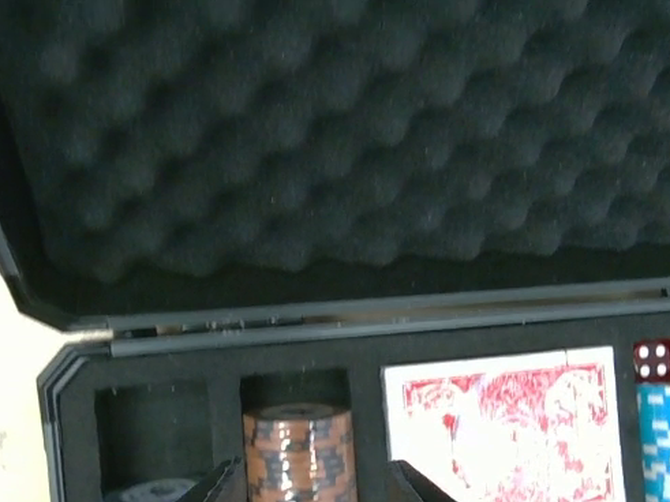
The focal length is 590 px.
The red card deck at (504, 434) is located 98 millimeters from the end effector's fingertips.
